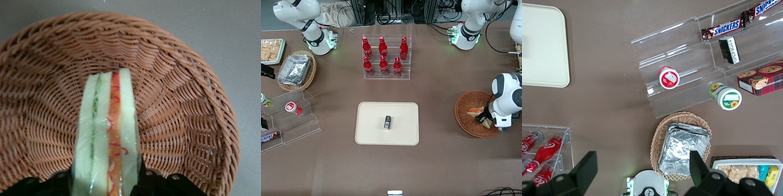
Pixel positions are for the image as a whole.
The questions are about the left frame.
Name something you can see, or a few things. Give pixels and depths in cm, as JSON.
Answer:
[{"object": "sandwich", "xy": [107, 135], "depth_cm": 12.5}]

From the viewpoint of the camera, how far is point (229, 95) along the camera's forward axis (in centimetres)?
20.3

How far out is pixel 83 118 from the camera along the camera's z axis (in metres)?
0.132

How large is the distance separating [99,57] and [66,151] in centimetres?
13.1

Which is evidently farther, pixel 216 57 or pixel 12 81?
pixel 216 57

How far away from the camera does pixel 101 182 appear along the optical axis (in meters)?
0.109

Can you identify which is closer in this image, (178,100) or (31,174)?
(178,100)

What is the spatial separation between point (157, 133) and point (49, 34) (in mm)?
158

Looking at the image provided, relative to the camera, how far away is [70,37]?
152mm

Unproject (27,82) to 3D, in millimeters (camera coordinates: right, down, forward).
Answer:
(-122, -21, 184)

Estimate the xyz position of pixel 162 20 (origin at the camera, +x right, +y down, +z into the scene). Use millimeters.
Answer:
(37, -96, 189)

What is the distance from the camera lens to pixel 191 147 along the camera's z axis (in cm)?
19.8

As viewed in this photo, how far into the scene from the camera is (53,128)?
0.205 meters

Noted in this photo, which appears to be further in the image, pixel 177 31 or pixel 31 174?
pixel 31 174

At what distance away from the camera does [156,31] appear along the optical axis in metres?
0.138

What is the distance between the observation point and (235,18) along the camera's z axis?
0.186m

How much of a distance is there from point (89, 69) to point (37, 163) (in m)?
0.151

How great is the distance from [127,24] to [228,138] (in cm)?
14.2
